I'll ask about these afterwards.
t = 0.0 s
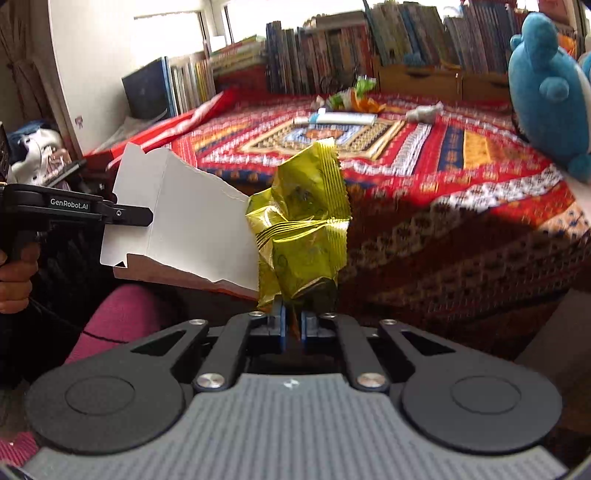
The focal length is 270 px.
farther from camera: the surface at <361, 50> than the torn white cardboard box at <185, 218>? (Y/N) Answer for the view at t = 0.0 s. Y
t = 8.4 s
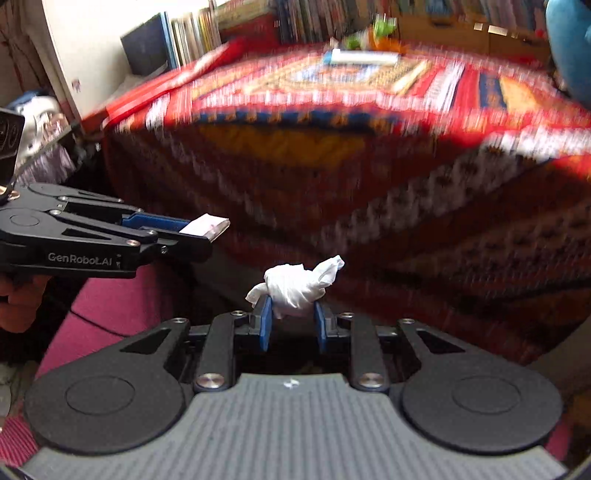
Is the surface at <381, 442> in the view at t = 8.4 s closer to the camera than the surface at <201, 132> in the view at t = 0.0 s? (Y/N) Y
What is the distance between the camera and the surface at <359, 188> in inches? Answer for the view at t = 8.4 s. 8.8 inches
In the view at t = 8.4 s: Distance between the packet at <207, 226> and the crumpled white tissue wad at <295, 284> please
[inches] 3.9 inches
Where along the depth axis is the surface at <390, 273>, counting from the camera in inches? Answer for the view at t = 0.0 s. 11.1 inches
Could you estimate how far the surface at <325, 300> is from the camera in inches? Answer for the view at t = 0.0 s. 4.7 inches
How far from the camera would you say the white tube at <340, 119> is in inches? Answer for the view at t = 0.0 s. 17.6 inches
